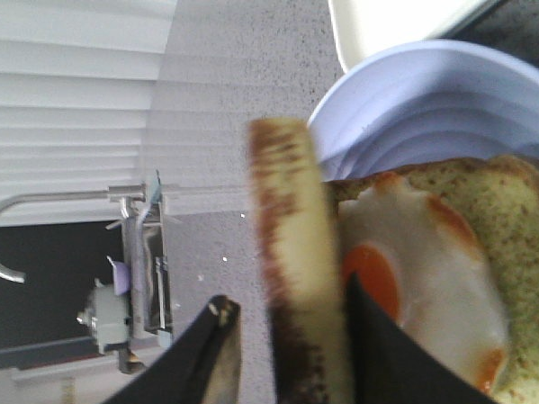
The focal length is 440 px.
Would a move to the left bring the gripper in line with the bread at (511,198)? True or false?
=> false
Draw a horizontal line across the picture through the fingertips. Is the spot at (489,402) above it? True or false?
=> False.
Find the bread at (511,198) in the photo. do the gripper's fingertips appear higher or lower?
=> In the photo, the gripper's fingertips appear lower than the bread at (511,198).
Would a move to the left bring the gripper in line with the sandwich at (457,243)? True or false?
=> false
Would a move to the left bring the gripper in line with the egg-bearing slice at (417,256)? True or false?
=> false
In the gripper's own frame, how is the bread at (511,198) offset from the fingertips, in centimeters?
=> It's 6.3 cm right, 2.8 cm up and 2.3 cm forward in the gripper's frame.
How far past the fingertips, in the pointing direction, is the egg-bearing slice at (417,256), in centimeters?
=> Around 4.0 cm forward.
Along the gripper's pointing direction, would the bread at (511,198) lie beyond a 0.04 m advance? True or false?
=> false
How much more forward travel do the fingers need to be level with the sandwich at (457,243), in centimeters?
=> 2.8 cm in the pointing direction.
